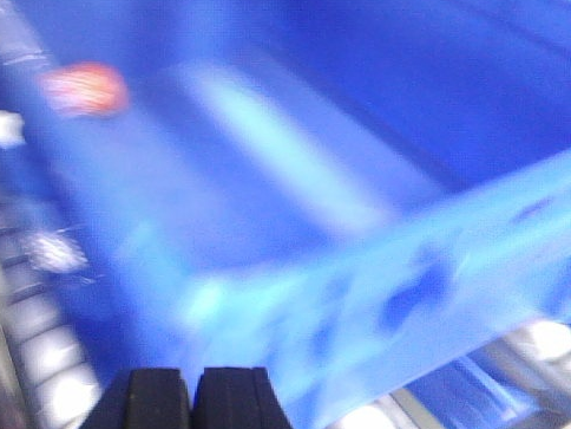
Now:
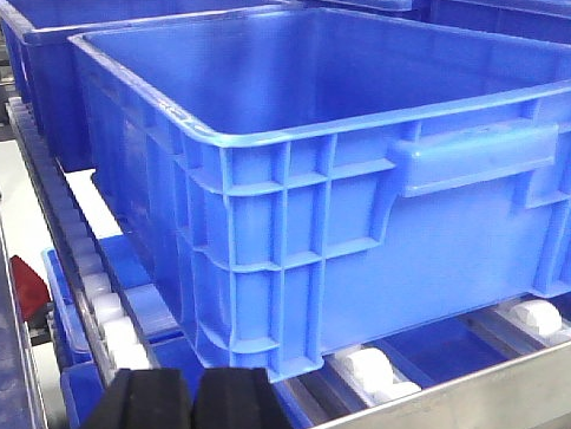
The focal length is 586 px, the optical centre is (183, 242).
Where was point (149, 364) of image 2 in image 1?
out of view
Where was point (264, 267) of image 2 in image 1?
hidden
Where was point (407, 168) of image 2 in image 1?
[446, 289]
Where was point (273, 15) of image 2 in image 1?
out of view
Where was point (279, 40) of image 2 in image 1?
out of view
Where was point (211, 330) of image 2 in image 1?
hidden
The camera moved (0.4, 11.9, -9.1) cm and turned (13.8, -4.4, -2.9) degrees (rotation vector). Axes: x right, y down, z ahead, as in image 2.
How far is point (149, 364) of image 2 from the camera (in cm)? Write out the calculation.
In image 1: out of view, so can't triangulate
Depth: about 38.0 cm
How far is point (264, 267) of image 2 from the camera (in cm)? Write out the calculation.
In image 1: hidden, so can't triangulate
Depth: about 33.1 cm
